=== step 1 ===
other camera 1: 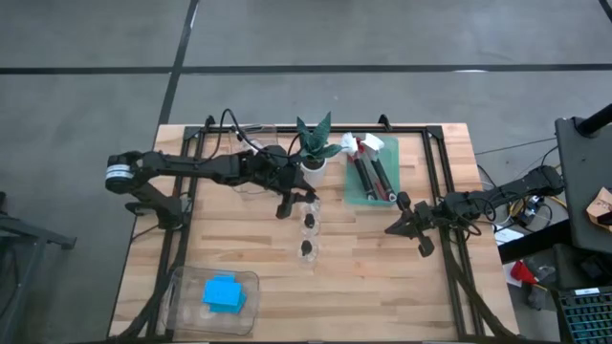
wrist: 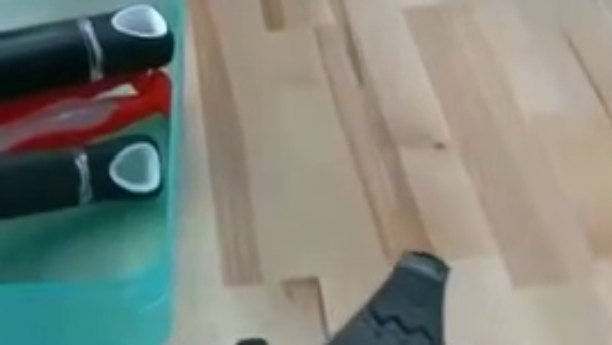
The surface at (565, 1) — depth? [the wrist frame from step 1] 49.6 centimetres
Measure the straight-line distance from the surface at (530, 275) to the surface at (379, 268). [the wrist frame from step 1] 7.1 centimetres
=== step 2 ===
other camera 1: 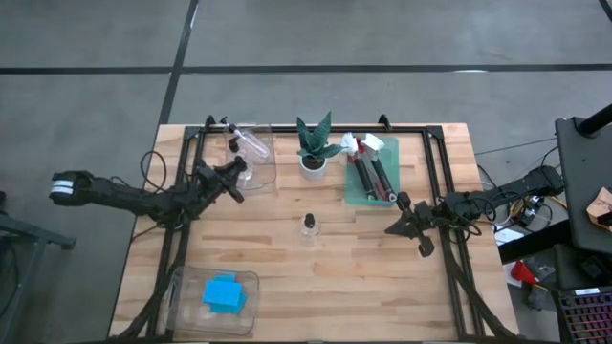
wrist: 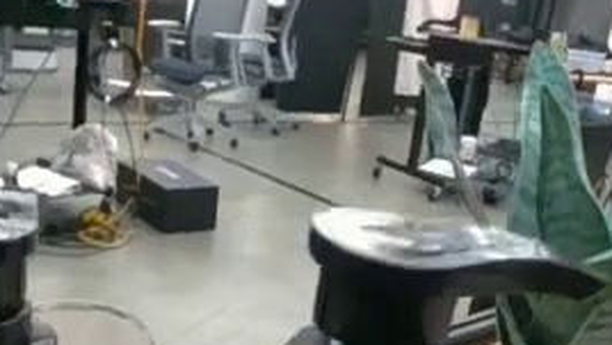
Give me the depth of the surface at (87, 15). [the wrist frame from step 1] 36.6 centimetres
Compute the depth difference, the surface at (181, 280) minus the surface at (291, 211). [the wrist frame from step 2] -93.9 centimetres
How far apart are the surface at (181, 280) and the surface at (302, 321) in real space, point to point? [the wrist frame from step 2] 53.4 centimetres
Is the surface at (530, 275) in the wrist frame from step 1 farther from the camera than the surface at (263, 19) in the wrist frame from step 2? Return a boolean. False
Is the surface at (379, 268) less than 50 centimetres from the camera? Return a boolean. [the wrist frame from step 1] True
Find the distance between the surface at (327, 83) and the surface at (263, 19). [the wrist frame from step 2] 62.3 centimetres
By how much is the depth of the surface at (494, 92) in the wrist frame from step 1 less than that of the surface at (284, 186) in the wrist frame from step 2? 364.8 centimetres
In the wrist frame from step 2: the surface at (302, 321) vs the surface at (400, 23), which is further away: The surface at (400, 23)
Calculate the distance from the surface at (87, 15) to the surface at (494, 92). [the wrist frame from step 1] 22.6 centimetres
